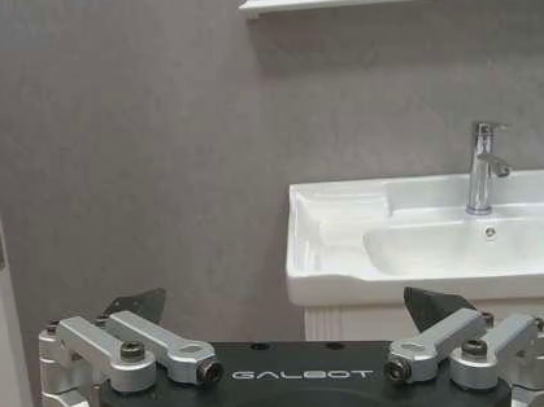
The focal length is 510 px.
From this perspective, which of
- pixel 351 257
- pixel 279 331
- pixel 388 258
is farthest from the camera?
pixel 279 331

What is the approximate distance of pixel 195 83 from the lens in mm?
1102

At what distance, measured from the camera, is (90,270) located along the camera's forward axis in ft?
3.974

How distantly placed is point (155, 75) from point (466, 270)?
76.5 centimetres

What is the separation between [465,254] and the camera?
3.388 feet

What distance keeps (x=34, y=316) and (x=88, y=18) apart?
0.723 metres

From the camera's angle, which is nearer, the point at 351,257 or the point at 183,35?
the point at 351,257

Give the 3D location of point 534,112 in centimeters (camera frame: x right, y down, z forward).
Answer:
(56.4, -19.7, 109.9)

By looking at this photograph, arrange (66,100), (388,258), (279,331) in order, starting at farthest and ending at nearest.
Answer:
(279,331)
(66,100)
(388,258)

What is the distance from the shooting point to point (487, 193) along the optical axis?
1060 millimetres

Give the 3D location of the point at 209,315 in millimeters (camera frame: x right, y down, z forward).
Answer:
(-150, 269, 1234)

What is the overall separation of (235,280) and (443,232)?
480 mm

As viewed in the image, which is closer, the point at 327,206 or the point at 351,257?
the point at 351,257

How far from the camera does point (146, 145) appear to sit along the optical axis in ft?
3.733

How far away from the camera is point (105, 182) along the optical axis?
1159mm

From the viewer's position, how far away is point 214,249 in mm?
1193

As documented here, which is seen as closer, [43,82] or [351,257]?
[351,257]

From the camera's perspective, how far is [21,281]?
1152 mm

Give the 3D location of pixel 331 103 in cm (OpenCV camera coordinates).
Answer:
(12.9, -21.9, 110.5)

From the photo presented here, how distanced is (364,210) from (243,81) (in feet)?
1.252

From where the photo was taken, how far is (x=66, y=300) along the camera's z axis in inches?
48.44

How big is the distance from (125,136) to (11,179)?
29.2 centimetres

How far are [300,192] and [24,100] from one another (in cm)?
65.3
